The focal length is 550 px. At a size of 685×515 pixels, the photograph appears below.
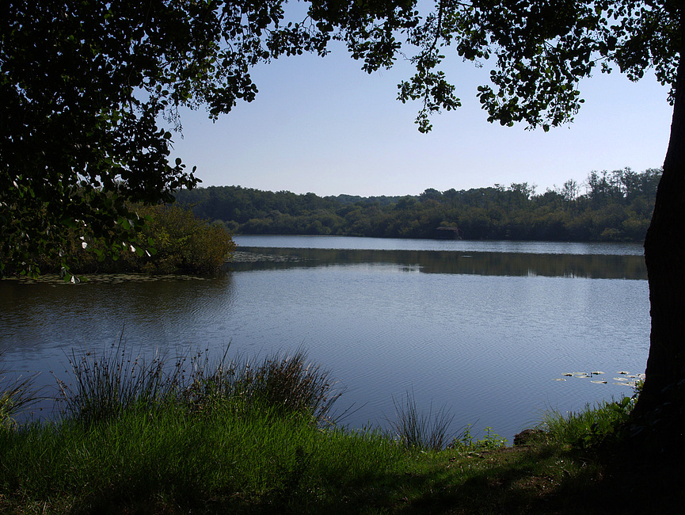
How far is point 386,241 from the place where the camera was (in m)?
68.4

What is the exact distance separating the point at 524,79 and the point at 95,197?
4.43 meters

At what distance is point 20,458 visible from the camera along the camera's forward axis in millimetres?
3625

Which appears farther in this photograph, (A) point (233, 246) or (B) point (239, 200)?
(B) point (239, 200)

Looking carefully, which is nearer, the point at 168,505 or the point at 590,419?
the point at 168,505

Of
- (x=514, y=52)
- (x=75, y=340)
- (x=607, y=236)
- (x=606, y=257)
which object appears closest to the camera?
(x=514, y=52)

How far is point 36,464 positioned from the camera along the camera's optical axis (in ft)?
11.5

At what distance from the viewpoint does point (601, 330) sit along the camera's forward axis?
43.0ft

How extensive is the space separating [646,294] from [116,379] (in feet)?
61.0

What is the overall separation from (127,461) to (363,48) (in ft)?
15.3

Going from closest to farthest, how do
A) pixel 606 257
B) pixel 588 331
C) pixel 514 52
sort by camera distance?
pixel 514 52 → pixel 588 331 → pixel 606 257

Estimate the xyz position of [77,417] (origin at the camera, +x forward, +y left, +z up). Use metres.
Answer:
(5.05, 2.45, -1.48)

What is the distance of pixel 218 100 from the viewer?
500 cm

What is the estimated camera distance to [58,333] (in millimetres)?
11041

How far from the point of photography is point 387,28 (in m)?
5.81

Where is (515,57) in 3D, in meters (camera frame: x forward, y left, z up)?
(5.67, -1.77, 2.06)

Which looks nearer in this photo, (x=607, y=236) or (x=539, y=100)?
(x=539, y=100)

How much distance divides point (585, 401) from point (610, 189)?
7764cm

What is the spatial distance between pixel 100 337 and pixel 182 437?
770cm

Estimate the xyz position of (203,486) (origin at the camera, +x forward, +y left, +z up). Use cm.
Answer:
(345, 87, -142)

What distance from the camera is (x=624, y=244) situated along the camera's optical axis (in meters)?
55.0

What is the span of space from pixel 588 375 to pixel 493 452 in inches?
208

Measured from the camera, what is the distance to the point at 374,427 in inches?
259
